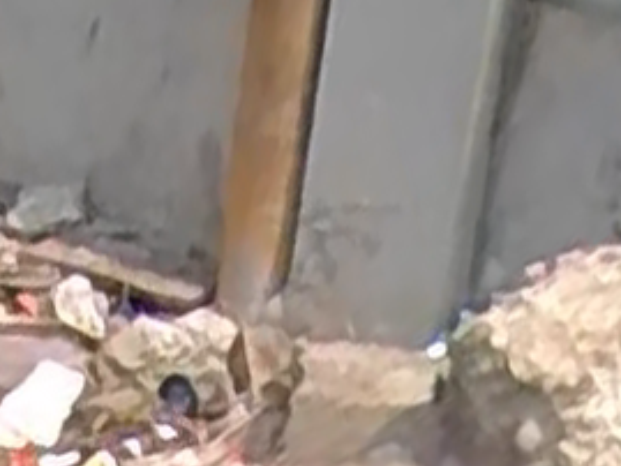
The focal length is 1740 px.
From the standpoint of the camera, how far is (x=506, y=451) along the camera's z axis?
1.357 meters

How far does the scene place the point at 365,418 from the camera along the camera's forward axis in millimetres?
1535

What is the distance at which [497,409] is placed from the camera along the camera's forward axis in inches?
53.30

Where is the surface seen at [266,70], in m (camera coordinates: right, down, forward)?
(-0.044, -0.162, 1.739)

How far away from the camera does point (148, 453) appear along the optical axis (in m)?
1.577

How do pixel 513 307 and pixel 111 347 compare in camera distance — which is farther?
pixel 111 347

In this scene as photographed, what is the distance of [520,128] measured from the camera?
1663 mm

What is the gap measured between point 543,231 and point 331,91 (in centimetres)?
24.9

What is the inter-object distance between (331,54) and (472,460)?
1.586 feet

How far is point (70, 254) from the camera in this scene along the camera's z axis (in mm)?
1861

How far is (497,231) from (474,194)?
0.139ft

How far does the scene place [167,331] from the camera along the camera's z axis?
1779 millimetres

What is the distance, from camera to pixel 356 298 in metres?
1.718

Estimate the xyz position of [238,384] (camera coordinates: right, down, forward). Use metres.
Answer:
(-0.069, 0.146, 1.684)

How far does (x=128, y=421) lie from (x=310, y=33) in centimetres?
41.6

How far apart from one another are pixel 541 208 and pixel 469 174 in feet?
0.240

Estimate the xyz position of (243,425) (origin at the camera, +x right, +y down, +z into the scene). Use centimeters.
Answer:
(-6.3, 18.0, 162.4)

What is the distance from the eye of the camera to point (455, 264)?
5.576 feet

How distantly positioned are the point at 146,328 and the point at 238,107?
0.245m

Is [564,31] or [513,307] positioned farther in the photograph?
[564,31]
